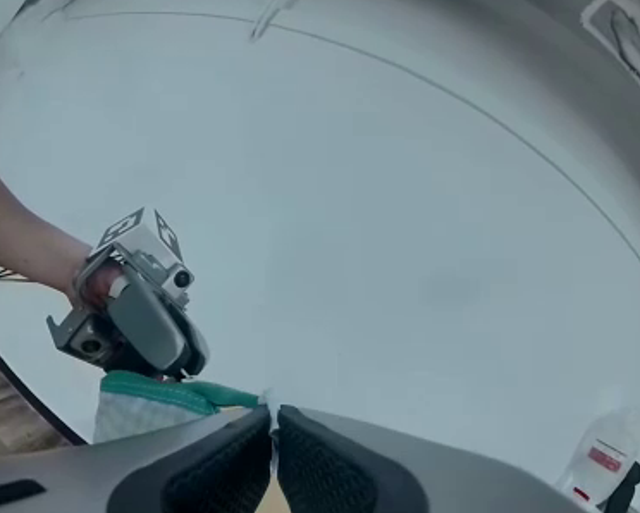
### Report the depth value at the point at column 356, row 276. In millimeters, please. Answer in JSON.
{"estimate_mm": 859}

### Give me the direct distance from the point at column 356, row 276 to the point at column 463, row 117. In millimeters, please. Answer in JSON.
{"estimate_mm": 789}

### Find the distance between the point at column 276, row 114 and the camera. In millimeters, please. Answer in JSON.
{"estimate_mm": 906}

### What's the distance to the point at column 313, row 174 from the camera position (millimeters)? Answer in JSON.
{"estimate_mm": 889}

### Is the gap between the camera and the point at column 496, row 279 smaller than 2000 millimetres? Answer in JSON.
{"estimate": true}

